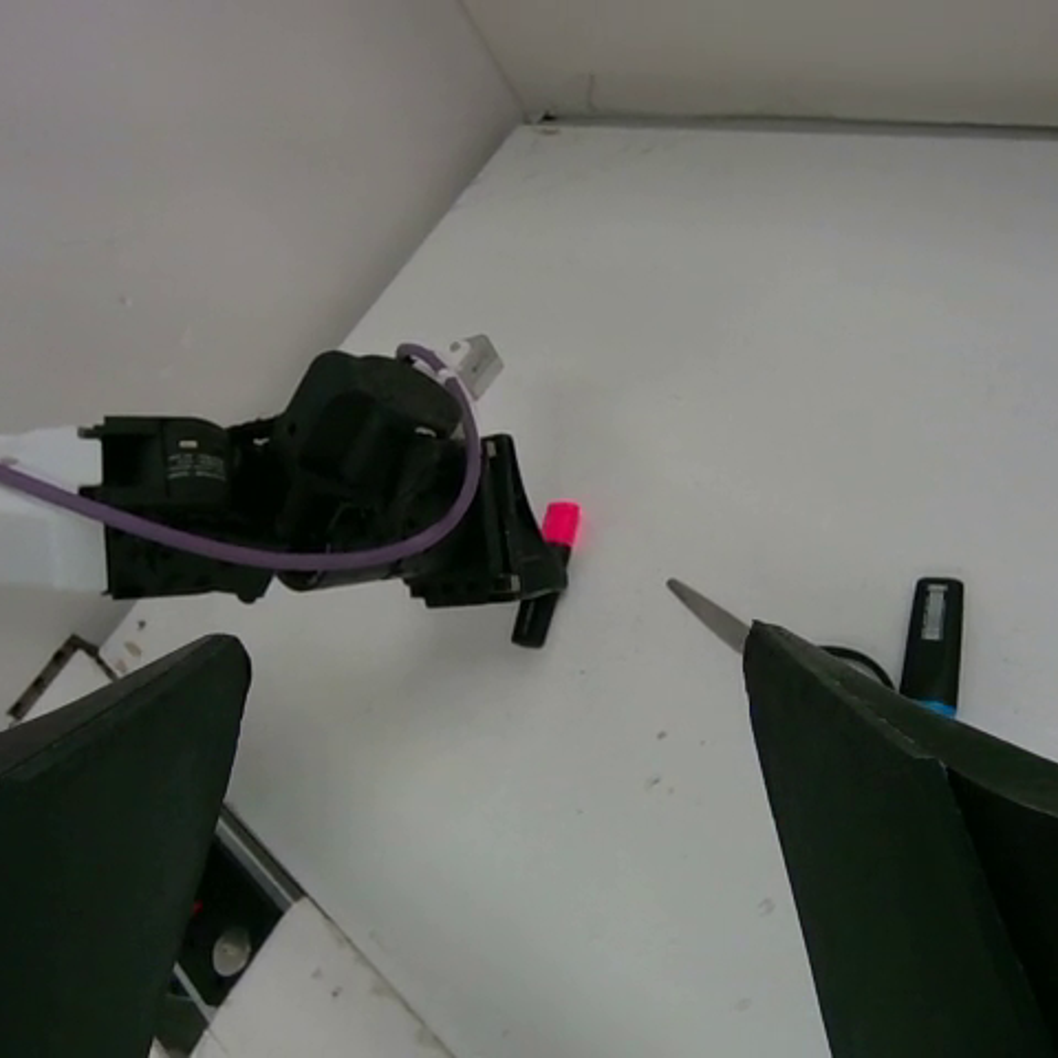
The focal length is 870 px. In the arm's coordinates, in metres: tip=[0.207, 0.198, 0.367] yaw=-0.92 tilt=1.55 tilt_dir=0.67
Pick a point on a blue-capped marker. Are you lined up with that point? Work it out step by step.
Blue-capped marker: at (933, 640)
Spot straight below the gripper: (863, 996)
Gap right in the picture ≈ 0.075 m
Gap up in the picture ≈ 0.156 m
Picture right, in the arm's axes = (cos(yaw), sin(yaw)) = (cos(-0.92), sin(-0.92)) = (0.606, -0.796)
Picture up, in the arm's axes = (-sin(yaw), cos(yaw)) = (0.796, 0.606)
Move = gap right * picture right + gap up * picture up = 0.075 * (0.606, -0.796) + 0.156 * (0.796, 0.606) = (0.170, 0.035) m
Target = tip + move = (0.207, 0.198) + (0.170, 0.035) = (0.377, 0.233) m
Distance to move = sqrt(0.170^2 + 0.035^2) = 0.174 m
Lined up (within 0.02 m)? 0.174 >= 0.02, so no
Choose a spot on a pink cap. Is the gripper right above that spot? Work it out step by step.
Pink cap: at (565, 525)
Spot straight below the gripper: (863, 996)
Gap right in the picture ≈ -0.123 m
Gap up in the picture ≈ 0.295 m
Picture right, in the arm's axes = (cos(yaw), sin(yaw)) = (cos(-0.92), sin(-0.92)) = (0.606, -0.796)
Picture up, in the arm's axes = (-sin(yaw), cos(yaw)) = (0.796, 0.606)
Move = gap right * picture right + gap up * picture up = -0.123 * (0.606, -0.796) + 0.295 * (0.796, 0.606) = (0.160, 0.277) m
Target = tip + move = (0.207, 0.198) + (0.160, 0.277) = (0.367, 0.475) m
Distance to move = sqrt(0.160^2 + 0.277^2) = 0.320 m
Lined up (within 0.02 m)? 0.320 >= 0.02, so no
